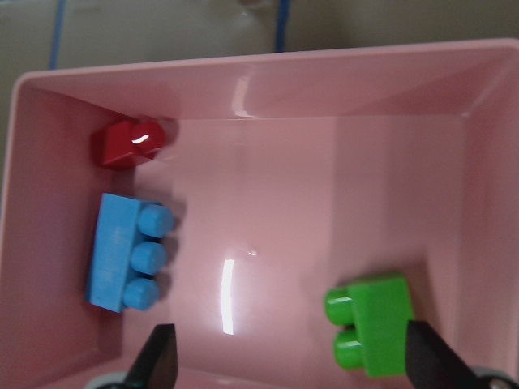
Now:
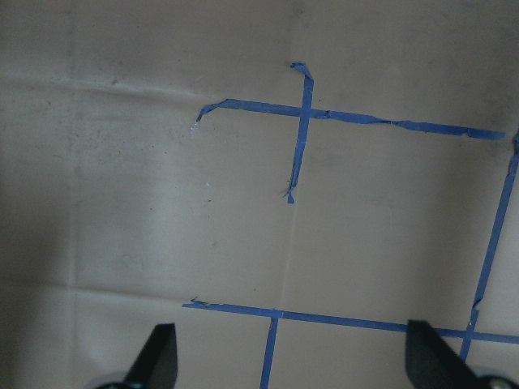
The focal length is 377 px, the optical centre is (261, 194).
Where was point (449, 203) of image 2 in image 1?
out of view
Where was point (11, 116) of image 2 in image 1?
out of view
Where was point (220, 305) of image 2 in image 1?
out of view
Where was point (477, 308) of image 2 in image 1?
out of view
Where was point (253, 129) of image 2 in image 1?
out of view
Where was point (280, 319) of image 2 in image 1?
out of view
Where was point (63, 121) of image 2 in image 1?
out of view
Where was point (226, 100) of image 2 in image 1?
out of view
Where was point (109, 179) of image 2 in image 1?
out of view
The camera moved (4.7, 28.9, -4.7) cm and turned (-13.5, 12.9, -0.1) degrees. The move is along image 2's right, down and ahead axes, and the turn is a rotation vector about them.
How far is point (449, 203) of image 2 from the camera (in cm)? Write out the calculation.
In image 1: out of view, so can't triangulate
Depth: about 42.8 cm
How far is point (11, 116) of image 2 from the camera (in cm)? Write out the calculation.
In image 1: out of view, so can't triangulate
Depth: about 41.3 cm
